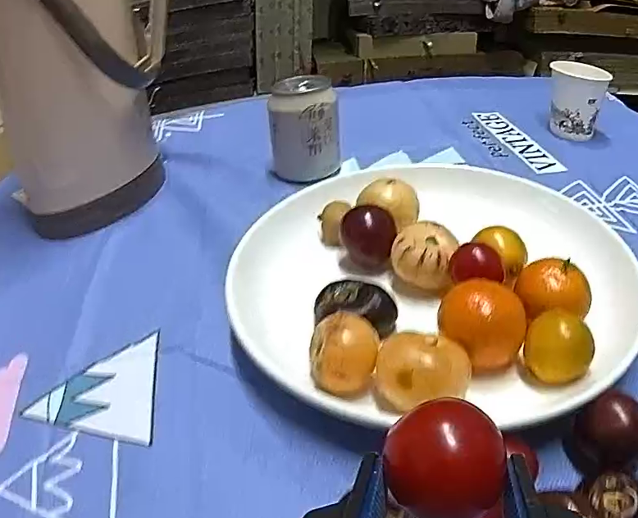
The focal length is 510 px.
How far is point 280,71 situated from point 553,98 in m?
1.04

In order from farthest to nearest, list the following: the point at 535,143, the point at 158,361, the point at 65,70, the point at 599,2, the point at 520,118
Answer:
the point at 599,2 > the point at 520,118 > the point at 535,143 > the point at 65,70 > the point at 158,361

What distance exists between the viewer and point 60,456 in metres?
0.25

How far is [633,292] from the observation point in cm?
26.1

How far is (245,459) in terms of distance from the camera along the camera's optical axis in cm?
23.9

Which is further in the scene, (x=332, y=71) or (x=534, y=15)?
(x=332, y=71)

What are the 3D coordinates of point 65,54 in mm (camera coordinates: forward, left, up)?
(375, 229, 181)

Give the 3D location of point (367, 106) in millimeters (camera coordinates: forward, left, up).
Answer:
(632, -55, 197)

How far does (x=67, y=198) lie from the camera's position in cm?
44.8

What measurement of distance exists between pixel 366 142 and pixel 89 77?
0.30 metres

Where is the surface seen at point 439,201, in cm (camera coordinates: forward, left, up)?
(39.5, -9.4, 4.7)

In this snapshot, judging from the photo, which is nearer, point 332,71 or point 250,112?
point 250,112

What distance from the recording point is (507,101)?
2.081 feet

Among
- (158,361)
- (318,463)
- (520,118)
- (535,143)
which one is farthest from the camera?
(520,118)

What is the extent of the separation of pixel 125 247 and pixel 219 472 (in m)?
0.26

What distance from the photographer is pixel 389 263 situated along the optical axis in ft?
1.12

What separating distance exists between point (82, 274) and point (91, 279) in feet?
0.05

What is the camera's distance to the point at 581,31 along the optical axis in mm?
1239

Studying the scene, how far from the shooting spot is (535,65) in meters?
1.37

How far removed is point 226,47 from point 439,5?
609 mm

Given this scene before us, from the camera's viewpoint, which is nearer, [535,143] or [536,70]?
[535,143]

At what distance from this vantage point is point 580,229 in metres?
0.33

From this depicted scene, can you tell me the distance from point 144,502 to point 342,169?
359mm
